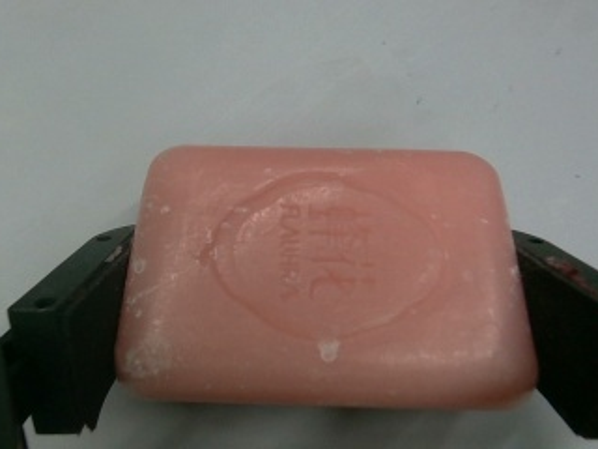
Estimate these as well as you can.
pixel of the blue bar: no blue bar in view
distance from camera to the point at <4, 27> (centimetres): 13.4
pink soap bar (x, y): <324, 281>
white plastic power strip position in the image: not in this picture
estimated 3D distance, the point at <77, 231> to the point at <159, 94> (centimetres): 5.0
